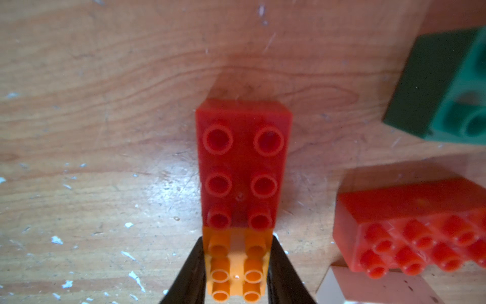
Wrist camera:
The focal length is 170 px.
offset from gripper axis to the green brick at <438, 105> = 0.064 m to the right, 0.075 m up.
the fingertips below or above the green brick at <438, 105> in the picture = Below.
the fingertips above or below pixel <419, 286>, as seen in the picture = Above.
